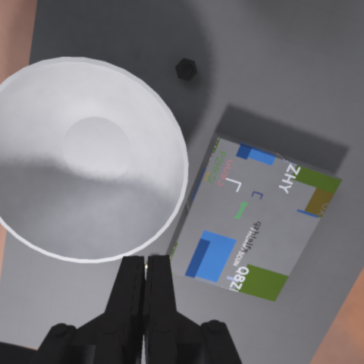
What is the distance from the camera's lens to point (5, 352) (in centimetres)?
61.5

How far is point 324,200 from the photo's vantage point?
0.954 feet

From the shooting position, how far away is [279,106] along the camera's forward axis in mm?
287

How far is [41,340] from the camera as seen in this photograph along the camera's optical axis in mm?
357

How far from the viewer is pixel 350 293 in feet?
1.182

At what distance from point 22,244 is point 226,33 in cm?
27.2

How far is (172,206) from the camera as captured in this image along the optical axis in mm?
252

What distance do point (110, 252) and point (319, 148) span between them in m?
0.207

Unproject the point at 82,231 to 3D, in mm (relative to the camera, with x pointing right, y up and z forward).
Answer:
(-87, -43, 279)

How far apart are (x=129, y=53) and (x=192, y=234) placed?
16.3 centimetres

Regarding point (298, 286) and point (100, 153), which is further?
point (298, 286)

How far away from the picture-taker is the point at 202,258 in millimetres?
304

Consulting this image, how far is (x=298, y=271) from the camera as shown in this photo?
34.6cm

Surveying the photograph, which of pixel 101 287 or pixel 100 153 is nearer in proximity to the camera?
pixel 100 153

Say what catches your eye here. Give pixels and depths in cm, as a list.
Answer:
- box [248,217]: 29.2 cm
- nut [193,72]: 26.5 cm
- bowl [79,159]: 28.7 cm

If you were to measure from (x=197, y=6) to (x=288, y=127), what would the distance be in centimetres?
12.7

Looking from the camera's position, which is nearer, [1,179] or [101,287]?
[1,179]

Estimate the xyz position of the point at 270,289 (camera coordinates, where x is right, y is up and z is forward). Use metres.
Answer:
(0.085, -0.104, 0.319)
